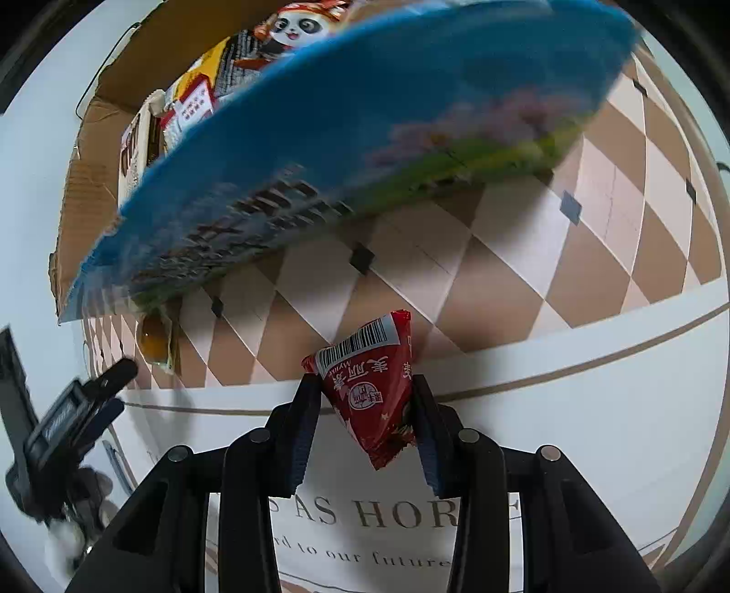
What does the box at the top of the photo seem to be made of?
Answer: Cardboard
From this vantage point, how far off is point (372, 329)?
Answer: 10.7 cm
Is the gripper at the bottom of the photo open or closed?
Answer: Partly open, around a packet
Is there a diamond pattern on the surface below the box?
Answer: Yes, the surface has a brown and white diamond pattern.
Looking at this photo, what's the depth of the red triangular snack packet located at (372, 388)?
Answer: 9.7 cm
